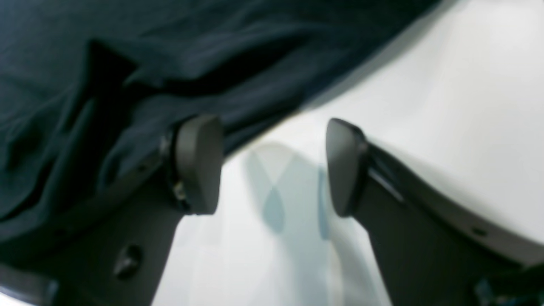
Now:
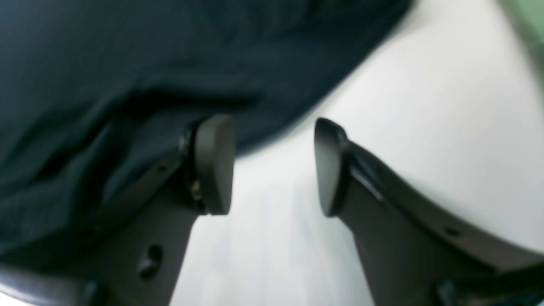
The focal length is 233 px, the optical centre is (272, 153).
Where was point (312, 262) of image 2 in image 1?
out of view
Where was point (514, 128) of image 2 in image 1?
out of view
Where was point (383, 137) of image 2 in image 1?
hidden
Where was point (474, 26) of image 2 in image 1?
out of view
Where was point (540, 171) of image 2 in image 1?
out of view
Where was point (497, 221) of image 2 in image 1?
out of view
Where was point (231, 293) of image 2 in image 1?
out of view
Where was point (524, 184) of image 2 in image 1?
out of view
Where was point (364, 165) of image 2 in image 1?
on the gripper
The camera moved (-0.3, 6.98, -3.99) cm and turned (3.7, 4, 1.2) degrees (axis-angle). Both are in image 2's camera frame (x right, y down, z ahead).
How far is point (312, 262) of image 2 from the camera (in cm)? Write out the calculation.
Same point in image 1: out of view, so can't triangulate
Depth: about 14.4 cm
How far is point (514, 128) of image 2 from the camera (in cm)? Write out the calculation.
Same point in image 1: out of view, so can't triangulate
Depth: about 15.1 cm
